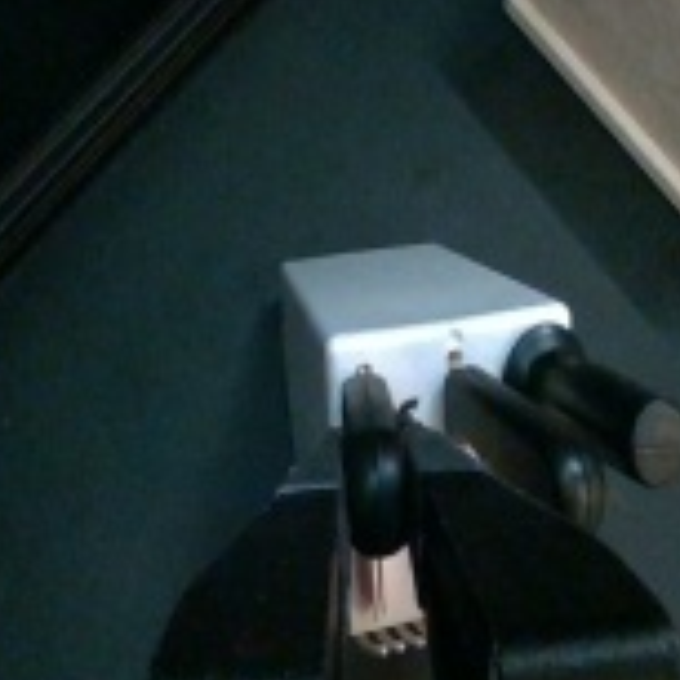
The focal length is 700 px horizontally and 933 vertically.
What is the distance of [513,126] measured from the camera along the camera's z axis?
0.367 m

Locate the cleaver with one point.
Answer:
(371, 455)

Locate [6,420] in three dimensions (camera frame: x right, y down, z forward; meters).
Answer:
(-0.145, 0.026, 0.306)

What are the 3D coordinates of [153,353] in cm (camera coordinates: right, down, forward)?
(-8.4, 0.5, 31.9)

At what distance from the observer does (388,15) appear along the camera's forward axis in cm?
37.8

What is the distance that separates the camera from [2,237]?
32.1 cm

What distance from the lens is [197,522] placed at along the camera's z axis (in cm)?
30.0

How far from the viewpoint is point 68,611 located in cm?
28.8

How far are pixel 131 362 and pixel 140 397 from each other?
0.013m

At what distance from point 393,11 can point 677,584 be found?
0.260m

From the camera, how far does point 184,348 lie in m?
0.320

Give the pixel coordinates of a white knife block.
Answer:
(397,322)

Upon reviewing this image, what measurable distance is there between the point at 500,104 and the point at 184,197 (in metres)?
0.169

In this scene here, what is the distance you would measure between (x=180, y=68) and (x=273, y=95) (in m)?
0.048

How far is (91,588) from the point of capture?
29.0 cm

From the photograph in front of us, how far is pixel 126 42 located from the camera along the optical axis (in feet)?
1.144
